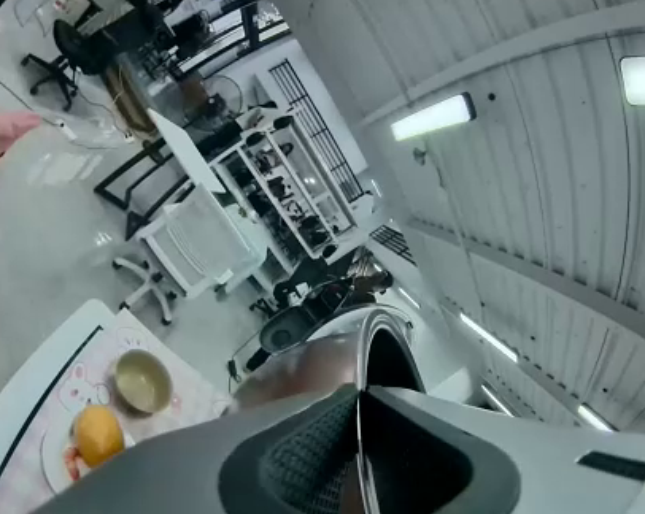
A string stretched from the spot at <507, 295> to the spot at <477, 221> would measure four feet.
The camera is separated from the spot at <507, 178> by six feet.
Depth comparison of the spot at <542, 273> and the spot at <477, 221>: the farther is the spot at <477, 221>.
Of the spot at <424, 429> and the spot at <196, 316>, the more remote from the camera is the spot at <196, 316>.
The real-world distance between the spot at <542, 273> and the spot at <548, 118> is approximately five feet.
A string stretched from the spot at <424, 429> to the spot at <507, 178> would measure eight feet.
